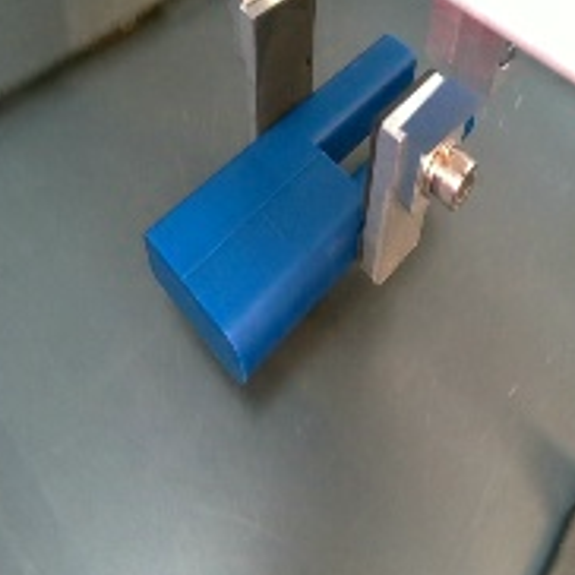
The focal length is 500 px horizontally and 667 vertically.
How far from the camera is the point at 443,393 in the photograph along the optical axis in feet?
0.468

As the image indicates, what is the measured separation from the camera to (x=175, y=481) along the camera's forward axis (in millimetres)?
129

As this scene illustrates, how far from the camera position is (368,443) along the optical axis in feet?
0.443

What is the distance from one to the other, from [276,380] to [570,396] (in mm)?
87

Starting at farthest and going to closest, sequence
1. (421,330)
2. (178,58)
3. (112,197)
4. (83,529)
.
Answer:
(178,58), (112,197), (421,330), (83,529)

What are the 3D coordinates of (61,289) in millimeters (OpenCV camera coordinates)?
(-70, 0, 154)

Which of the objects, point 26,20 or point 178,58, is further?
point 178,58

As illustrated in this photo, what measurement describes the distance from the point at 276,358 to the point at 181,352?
0.091 ft

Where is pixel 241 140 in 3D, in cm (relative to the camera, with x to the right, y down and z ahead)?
(-1.7, -4.1, 18.6)

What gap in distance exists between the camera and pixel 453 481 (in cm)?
13.1

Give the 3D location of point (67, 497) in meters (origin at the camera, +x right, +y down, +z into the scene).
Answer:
(-0.056, 0.040, 0.126)

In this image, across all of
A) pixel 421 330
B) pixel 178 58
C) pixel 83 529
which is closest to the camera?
pixel 83 529

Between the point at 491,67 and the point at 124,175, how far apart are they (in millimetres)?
125

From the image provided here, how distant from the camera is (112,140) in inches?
7.24

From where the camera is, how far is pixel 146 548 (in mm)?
122

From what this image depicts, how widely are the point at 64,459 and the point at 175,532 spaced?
0.034m

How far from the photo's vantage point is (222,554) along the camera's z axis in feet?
0.399

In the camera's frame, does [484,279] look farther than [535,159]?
No

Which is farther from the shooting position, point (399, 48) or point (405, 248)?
point (399, 48)

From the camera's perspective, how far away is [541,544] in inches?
4.89

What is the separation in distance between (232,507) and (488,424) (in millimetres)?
73

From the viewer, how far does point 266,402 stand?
14.0cm
